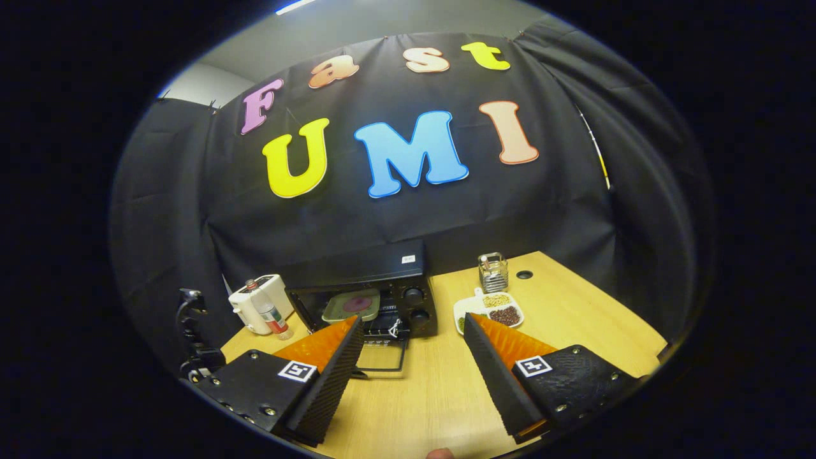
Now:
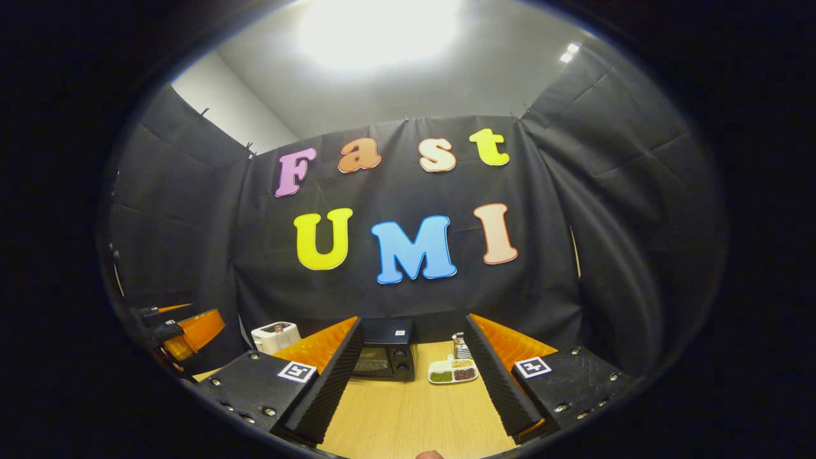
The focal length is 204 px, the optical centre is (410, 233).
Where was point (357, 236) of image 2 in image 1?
[338, 146]
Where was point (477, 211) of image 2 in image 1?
[483, 107]
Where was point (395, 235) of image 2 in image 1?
[385, 136]
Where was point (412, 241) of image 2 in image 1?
[407, 140]
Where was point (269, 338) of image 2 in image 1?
[246, 301]
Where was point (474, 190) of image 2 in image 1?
[476, 90]
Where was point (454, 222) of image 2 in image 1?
[458, 117]
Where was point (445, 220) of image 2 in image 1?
[446, 115]
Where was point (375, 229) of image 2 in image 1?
[359, 134]
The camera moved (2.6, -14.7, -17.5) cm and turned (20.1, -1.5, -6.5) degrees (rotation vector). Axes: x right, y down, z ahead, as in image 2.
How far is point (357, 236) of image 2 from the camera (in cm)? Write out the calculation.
In image 1: (338, 146)
Lens distortion: too large to triangulate
Estimated depth ~ 88.8 cm
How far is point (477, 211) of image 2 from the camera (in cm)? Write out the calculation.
In image 1: (483, 107)
Lens distortion: too large to triangulate
Estimated depth ~ 87.9 cm
